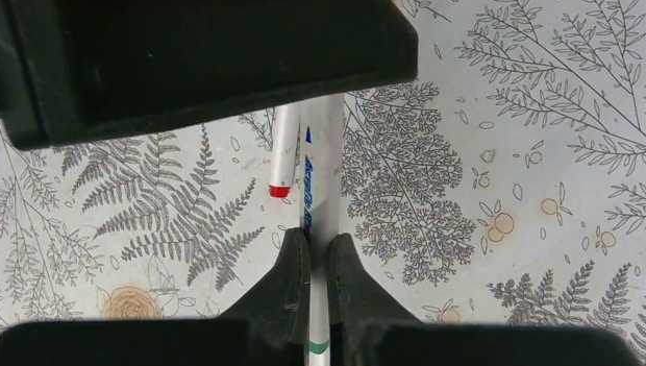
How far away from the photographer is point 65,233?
283mm

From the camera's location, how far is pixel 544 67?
0.743 ft

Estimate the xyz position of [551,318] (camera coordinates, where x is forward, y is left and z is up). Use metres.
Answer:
(0.239, -0.123, -0.073)

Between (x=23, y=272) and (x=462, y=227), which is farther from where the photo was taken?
(x=23, y=272)

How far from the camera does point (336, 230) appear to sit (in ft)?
0.459

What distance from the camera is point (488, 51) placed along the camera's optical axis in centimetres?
23.0

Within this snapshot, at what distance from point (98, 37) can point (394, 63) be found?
62mm

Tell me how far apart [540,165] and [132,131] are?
0.213 m

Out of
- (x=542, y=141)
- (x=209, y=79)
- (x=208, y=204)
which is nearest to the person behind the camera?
(x=209, y=79)

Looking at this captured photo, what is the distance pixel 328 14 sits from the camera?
96 millimetres

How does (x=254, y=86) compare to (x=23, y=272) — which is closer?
(x=254, y=86)

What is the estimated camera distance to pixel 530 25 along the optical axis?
22.5 centimetres

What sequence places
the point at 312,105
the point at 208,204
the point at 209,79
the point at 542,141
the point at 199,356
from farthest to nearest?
the point at 208,204, the point at 542,141, the point at 312,105, the point at 209,79, the point at 199,356

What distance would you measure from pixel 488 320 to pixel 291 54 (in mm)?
206

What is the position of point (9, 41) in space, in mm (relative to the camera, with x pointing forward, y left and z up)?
(62, 43, 20)

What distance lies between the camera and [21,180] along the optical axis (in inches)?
11.20

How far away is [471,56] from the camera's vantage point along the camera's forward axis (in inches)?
9.12

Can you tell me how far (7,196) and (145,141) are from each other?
10.5cm

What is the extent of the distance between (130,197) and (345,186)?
5.16 inches

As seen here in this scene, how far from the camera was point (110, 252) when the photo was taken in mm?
280

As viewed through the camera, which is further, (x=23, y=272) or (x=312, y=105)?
(x=23, y=272)

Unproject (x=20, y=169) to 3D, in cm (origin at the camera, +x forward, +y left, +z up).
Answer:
(28.4, 19.2, 0.9)

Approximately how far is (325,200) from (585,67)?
17.0 centimetres
